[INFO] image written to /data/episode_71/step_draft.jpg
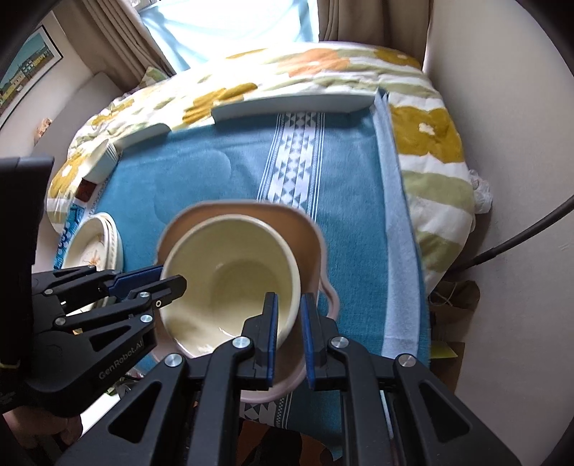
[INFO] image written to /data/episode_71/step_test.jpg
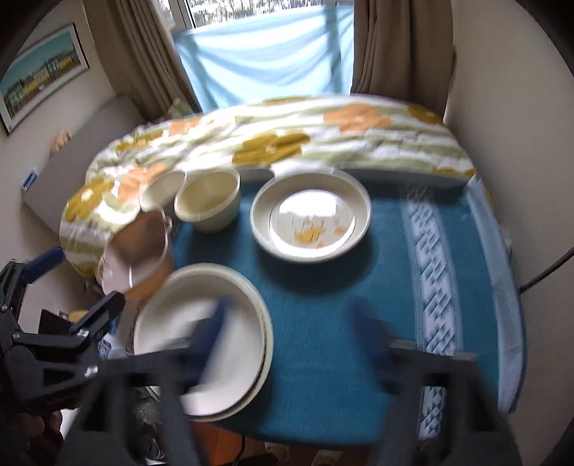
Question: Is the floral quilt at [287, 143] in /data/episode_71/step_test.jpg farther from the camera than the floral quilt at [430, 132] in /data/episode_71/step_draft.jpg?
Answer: yes

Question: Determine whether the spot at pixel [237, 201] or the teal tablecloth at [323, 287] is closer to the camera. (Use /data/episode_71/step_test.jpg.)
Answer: the teal tablecloth at [323, 287]

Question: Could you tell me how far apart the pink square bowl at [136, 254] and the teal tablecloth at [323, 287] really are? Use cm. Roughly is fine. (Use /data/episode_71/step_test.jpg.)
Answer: 31 cm

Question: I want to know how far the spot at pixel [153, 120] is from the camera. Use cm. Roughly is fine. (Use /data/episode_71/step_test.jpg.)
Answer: 121 cm

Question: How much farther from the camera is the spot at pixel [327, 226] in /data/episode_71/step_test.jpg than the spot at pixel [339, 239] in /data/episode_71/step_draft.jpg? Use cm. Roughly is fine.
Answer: 9 cm

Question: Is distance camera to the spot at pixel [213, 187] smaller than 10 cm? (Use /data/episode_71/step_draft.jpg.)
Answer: no

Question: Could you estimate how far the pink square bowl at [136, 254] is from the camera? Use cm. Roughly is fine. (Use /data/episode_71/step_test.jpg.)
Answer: 32 cm

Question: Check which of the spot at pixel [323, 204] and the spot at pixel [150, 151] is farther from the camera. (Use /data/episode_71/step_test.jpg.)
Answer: the spot at pixel [150, 151]

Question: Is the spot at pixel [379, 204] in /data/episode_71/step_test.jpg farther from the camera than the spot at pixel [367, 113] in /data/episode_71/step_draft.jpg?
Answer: yes

